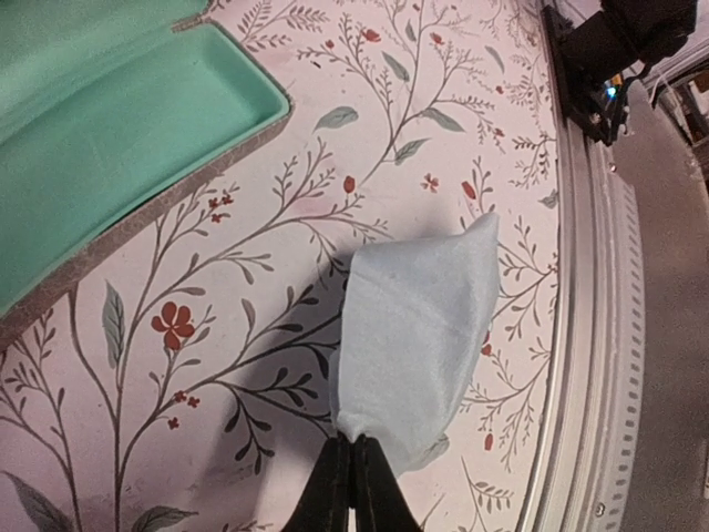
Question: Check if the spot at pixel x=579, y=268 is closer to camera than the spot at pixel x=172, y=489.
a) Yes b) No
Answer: b) No

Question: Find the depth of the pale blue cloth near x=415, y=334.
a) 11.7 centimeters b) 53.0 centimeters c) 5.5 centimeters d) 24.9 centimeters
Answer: a) 11.7 centimeters

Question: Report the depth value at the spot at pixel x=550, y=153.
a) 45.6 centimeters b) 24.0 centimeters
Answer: b) 24.0 centimeters

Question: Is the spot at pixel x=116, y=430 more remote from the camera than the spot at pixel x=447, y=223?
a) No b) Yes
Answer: a) No

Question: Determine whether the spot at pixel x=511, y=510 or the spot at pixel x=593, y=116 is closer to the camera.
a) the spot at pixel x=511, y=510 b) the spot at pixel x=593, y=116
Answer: a) the spot at pixel x=511, y=510

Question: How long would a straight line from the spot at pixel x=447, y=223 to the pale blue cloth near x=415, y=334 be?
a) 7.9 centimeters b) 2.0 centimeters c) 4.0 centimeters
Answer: a) 7.9 centimeters

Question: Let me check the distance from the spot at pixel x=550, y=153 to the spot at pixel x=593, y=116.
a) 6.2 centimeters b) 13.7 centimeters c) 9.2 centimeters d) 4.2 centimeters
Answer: c) 9.2 centimeters

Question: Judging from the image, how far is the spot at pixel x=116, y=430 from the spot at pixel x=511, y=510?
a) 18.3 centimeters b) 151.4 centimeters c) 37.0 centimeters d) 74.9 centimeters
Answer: a) 18.3 centimeters

